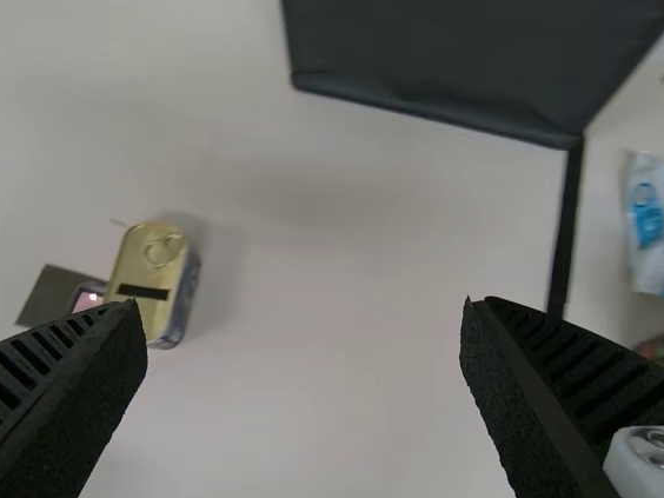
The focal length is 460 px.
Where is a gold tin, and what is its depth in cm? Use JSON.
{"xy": [155, 271], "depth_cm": 37.7}
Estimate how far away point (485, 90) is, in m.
0.424
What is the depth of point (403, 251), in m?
0.430
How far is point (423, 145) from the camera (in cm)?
46.3
